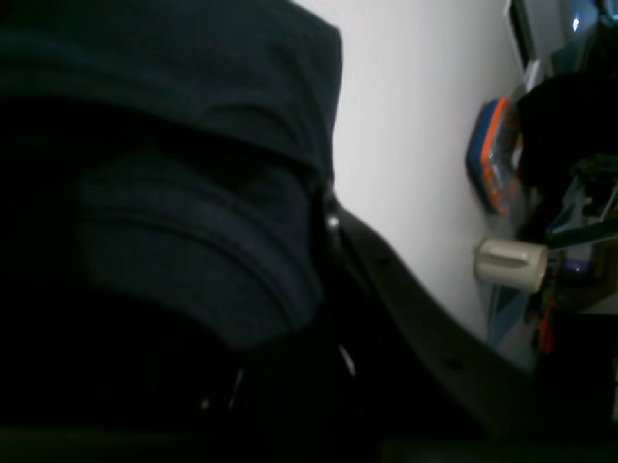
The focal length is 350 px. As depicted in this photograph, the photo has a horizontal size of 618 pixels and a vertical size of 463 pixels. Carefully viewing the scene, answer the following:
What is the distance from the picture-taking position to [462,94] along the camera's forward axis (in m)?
0.436

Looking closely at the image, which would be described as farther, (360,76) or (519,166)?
(519,166)

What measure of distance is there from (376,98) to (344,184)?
79mm

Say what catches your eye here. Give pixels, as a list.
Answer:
- dark fabric (141, 193)

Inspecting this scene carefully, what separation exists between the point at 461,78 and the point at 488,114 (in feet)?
0.350

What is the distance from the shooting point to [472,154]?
0.497 metres

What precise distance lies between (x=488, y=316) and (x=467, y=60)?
1.790 ft

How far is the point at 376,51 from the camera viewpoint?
291 mm

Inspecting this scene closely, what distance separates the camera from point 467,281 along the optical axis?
619mm

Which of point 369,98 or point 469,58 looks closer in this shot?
point 369,98

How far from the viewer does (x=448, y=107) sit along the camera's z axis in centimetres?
41.6

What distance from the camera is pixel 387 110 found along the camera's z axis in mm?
323

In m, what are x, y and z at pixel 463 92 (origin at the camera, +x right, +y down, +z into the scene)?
(0.189, -0.170, 0.438)

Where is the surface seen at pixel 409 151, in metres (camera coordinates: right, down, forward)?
(0.103, -0.083, 0.371)

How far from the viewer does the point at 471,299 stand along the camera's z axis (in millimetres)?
661

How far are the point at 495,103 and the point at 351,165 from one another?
330mm

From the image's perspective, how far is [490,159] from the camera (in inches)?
19.12

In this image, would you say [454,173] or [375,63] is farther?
[454,173]
